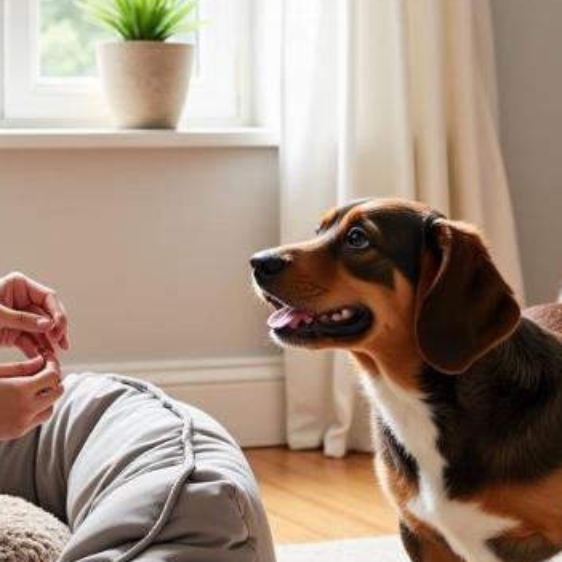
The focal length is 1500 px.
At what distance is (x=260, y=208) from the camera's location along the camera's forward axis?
3644 millimetres

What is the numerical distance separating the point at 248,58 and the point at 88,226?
662 millimetres

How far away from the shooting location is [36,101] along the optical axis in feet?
11.7

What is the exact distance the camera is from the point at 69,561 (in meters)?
1.80

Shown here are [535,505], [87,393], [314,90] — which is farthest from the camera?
[314,90]

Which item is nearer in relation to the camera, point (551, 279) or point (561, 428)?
point (561, 428)

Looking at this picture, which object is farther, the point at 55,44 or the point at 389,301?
the point at 55,44

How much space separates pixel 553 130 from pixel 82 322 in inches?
53.6

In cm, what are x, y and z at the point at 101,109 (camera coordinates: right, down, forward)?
(-43, -42, 361)

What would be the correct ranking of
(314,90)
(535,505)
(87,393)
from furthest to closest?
(314,90)
(87,393)
(535,505)

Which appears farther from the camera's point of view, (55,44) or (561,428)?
(55,44)

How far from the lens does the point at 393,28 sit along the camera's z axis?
3.49 meters

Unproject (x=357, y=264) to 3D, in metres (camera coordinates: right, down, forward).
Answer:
(0.09, -0.02, 1.86)

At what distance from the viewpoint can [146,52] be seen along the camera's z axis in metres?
3.42

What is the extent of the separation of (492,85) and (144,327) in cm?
103

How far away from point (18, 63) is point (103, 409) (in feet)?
4.89

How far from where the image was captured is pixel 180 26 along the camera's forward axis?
3.58m

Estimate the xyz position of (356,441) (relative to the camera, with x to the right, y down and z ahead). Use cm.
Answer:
(18, 38, 359)

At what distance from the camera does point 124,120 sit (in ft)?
11.5

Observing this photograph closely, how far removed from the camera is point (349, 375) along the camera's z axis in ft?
11.5

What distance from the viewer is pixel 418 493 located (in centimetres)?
192

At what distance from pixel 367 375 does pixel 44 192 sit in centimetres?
163

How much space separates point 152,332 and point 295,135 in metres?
0.57
